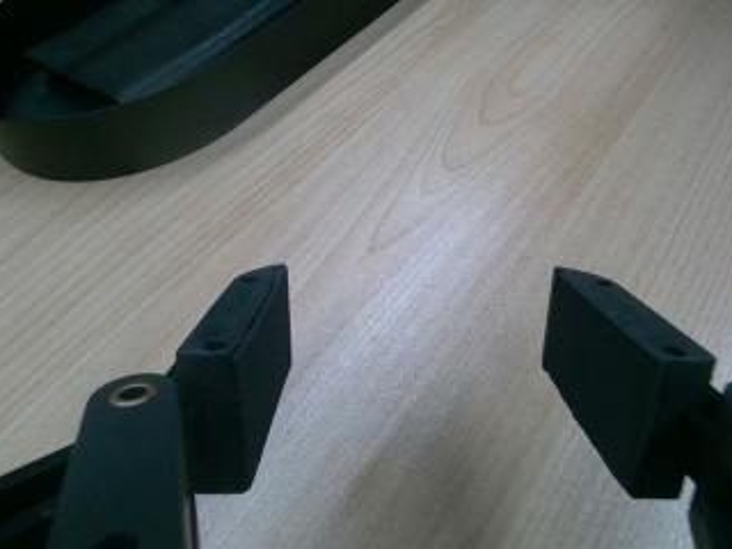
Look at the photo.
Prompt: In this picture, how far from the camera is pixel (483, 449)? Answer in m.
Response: 0.13 metres

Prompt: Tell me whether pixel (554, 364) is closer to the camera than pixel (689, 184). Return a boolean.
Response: true

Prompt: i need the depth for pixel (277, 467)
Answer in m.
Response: 0.13 metres

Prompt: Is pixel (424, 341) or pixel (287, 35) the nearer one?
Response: pixel (424, 341)

